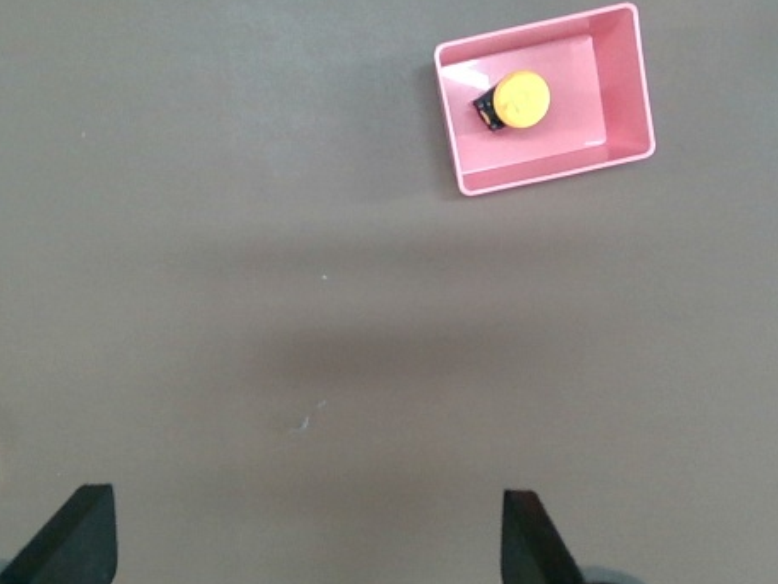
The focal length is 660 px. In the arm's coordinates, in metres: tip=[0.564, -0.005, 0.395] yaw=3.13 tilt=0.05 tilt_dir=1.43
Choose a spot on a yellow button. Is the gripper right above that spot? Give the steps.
Yellow button: at (521, 94)
Going straight down, the gripper lands at: (343, 260)
Error right in the picture ~ 0.126 m
Error up in the picture ~ 0.127 m
Picture right, in the arm's axes = (cos(yaw), sin(yaw)) = (cos(3.13), sin(3.13)) = (-1.000, 0.012)
Picture up, in the arm's axes = (-sin(yaw), cos(yaw)) = (-0.012, -1.000)
Move = error right * picture right + error up * picture up = 0.126 * (-1.000, 0.012) + 0.127 * (-0.012, -1.000) = (-0.128, -0.125) m
New position = tip + move = (0.564, -0.005) + (-0.128, -0.125) = (0.436, -0.130) m
Distance to move = sqrt((-0.128)**2 + (-0.125)**2) = 0.179 m
Lined up (within 0.02 m)? 0.179 >= 0.02, so no
